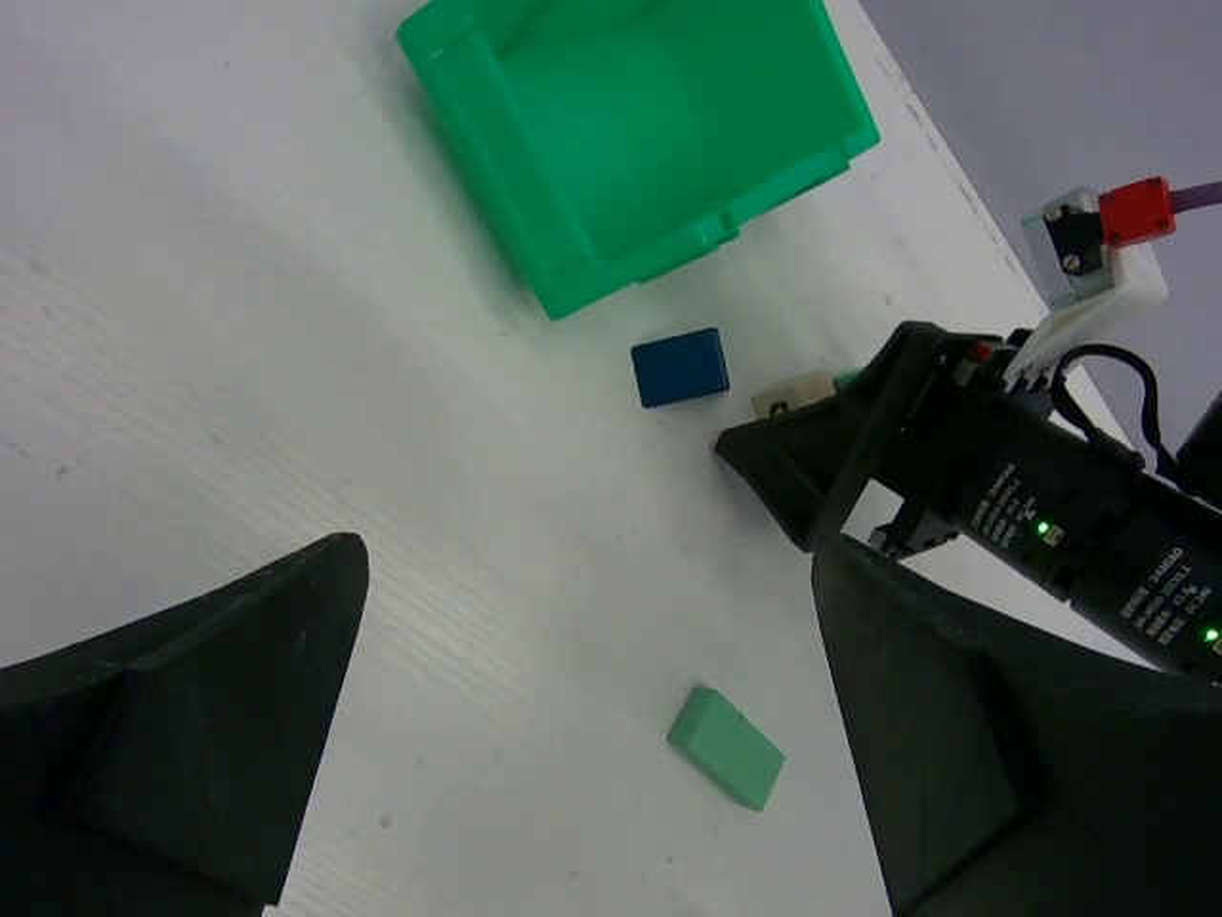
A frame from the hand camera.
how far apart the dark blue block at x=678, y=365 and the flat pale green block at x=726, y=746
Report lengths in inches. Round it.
7 inches.
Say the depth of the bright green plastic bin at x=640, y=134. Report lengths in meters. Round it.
0.36 meters.
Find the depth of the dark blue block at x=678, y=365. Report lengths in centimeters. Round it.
34 centimeters.
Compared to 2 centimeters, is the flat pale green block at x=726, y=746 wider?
Yep.
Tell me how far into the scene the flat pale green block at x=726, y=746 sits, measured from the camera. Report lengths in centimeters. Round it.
33 centimeters.
